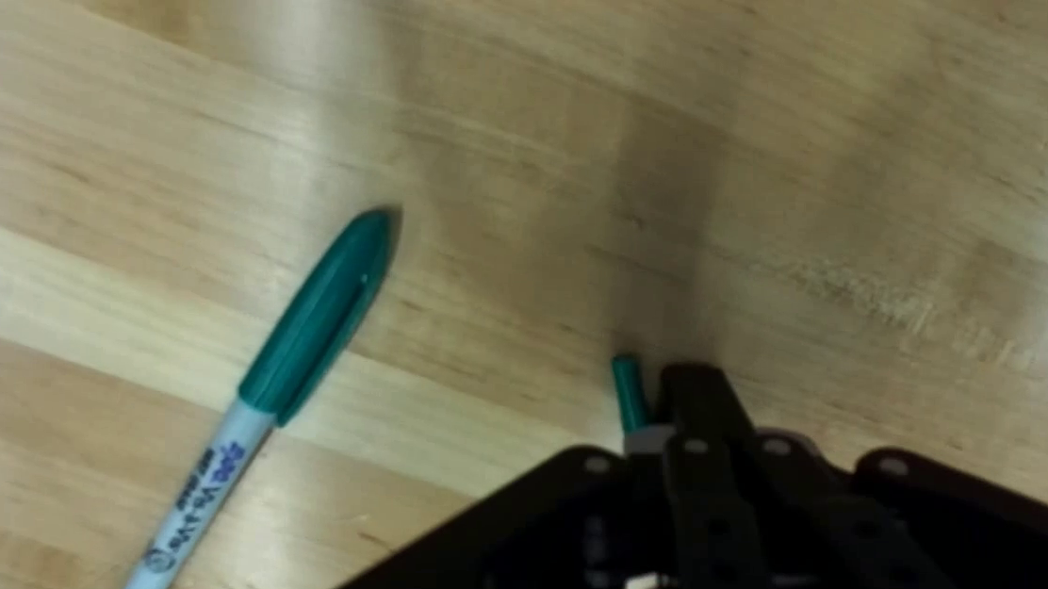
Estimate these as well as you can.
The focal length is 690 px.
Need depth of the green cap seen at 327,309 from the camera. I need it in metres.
0.155 m
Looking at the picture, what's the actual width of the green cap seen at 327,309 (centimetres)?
1.5 cm
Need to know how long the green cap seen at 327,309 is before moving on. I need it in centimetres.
5.5 cm
